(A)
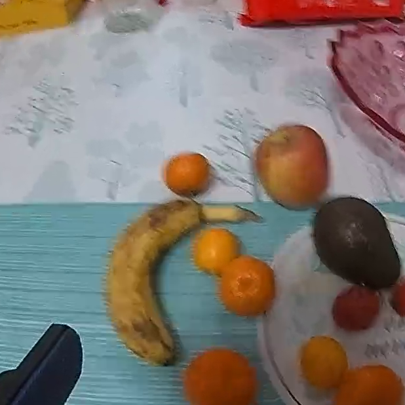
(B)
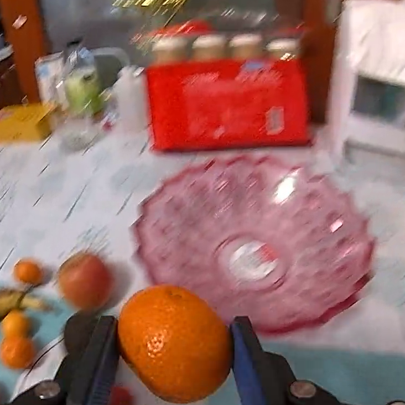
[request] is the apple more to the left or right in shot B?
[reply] Left
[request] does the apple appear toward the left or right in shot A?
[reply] Right
